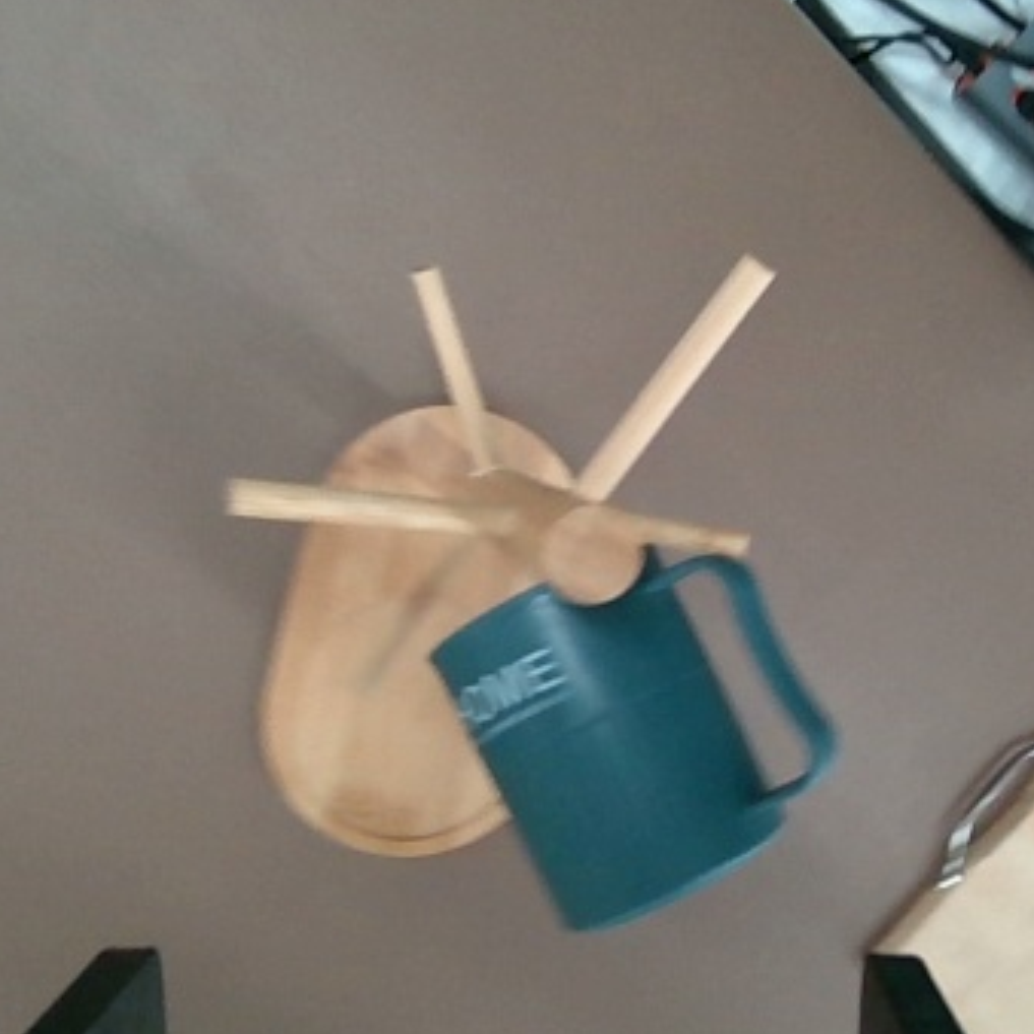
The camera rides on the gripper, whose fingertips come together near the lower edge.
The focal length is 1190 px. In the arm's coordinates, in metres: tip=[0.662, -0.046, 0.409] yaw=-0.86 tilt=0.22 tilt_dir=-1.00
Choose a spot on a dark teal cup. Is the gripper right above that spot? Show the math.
Dark teal cup: pixel (593, 709)
Spot straight below the gripper: (374, 614)
Gap right in the picture ≈ 0.050 m
Gap up in the picture ≈ 0.004 m
Picture right, in the arm's axes = (cos(yaw), sin(yaw)) = (cos(-0.86), sin(-0.86)) = (0.652, -0.758)
Picture up, in the arm's axes = (-sin(yaw), cos(yaw)) = (0.758, 0.652)
Move = gap right × picture right + gap up × picture up = 0.050 × (0.652, -0.758) + 0.004 × (0.758, 0.652) = (0.036, -0.035) m
Target = tip + move = (0.662, -0.046) + (0.036, -0.035) = (0.698, -0.081) m
Length of the move = √(0.036² + (-0.035)²) = 0.050 m
Lined up (within 0.02 m)? 0.050 ≥ 0.02, so no
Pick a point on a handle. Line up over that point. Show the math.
Handle: pixel (748, 602)
Spot straight below the gripper: (374, 614)
Gap right in the picture ≈ 0.106 m
Gap up in the picture ≈ 0.029 m
Picture right, in the arm's axes = (cos(yaw), sin(yaw)) = (cos(-0.86), sin(-0.86)) = (0.652, -0.758)
Picture up, in the arm's axes = (-sin(yaw), cos(yaw)) = (0.758, 0.652)
Move = gap right × picture right + gap up × picture up = 0.106 × (0.652, -0.758) + 0.029 × (0.758, 0.652) = (0.091, -0.061) m
Target = tip + move = (0.662, -0.046) + (0.091, -0.061) = (0.753, -0.107) m
Length of the move = √(0.091² + (-0.061)²) = 0.110 m
Lined up before the move (within 0.02 m)? 0.110 ≥ 0.02, so no
